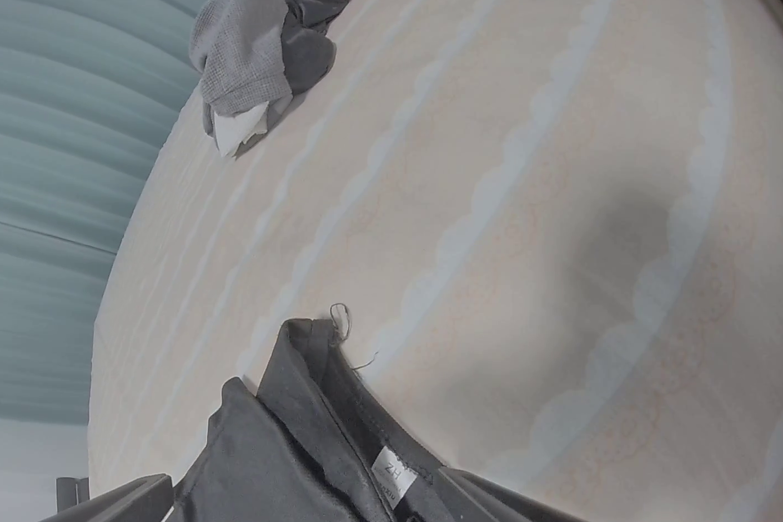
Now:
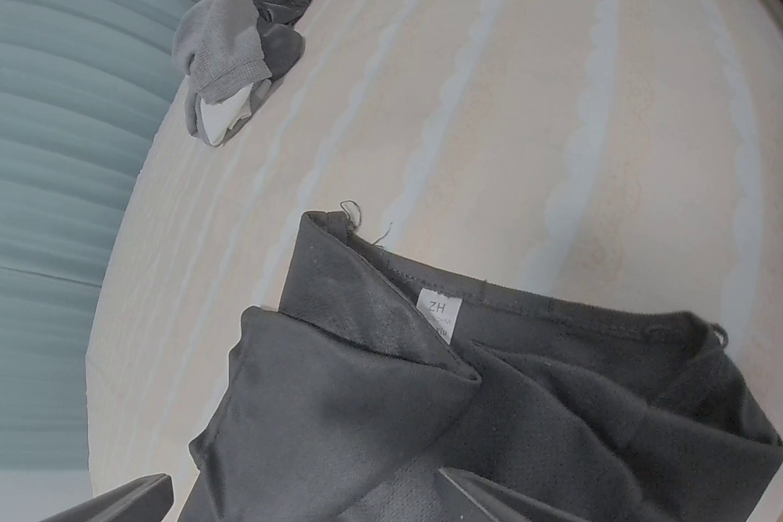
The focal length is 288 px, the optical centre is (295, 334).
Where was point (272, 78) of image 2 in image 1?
[293, 93]
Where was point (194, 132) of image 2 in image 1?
[210, 133]
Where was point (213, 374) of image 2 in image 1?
[198, 417]
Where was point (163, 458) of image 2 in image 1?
[150, 468]
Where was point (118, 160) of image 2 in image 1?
[140, 127]
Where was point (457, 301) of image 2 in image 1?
[412, 474]
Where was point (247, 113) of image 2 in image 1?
[262, 129]
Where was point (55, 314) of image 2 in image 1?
[67, 276]
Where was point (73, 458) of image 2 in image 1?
[77, 416]
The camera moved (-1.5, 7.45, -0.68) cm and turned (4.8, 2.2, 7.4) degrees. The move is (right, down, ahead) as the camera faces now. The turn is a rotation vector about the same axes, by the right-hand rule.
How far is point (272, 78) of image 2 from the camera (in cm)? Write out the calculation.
In image 1: (293, 93)
Lens distortion: too large to triangulate
Depth ≈ 25.2 cm
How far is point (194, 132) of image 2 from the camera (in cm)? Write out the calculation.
In image 1: (210, 133)
Lens distortion: too large to triangulate
Depth ≈ 38.7 cm
